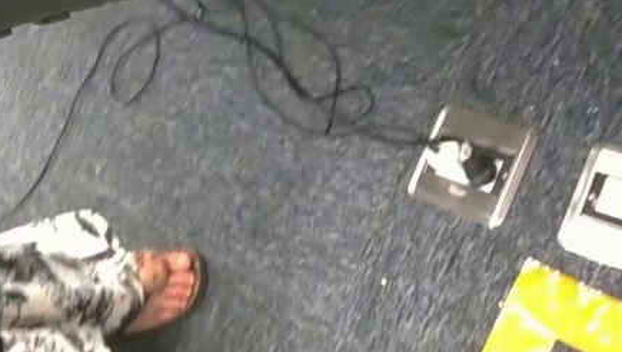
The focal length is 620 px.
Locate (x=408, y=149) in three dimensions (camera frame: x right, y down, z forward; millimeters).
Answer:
(124, -34, 781)

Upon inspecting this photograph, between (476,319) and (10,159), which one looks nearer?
(476,319)

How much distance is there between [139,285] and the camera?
2.682 feet

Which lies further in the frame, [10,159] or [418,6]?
[10,159]

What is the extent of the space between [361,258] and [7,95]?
85.0 cm

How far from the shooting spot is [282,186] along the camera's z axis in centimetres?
85.2

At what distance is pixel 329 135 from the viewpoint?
844 millimetres

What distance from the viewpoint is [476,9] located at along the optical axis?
31.54 inches

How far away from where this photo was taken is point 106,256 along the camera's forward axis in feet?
3.096

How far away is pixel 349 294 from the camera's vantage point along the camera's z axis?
2.477 ft

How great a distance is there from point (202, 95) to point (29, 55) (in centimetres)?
48.2

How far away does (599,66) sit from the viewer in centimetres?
70.1

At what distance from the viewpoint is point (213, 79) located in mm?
982

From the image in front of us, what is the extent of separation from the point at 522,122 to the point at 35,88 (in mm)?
919

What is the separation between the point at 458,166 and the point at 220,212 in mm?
349

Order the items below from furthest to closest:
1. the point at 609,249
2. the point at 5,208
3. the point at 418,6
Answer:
the point at 5,208
the point at 418,6
the point at 609,249

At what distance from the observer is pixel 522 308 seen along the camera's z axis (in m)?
0.656

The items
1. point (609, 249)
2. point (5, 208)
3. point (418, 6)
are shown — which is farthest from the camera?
point (5, 208)

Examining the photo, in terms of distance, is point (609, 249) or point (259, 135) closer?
point (609, 249)

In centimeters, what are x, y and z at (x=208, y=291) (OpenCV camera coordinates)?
(-14.1, 15.7, 85.3)

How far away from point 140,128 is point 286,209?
33.3cm

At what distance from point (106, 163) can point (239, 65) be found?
0.923 feet

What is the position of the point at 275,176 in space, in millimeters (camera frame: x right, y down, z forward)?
(-49, 1, 863)
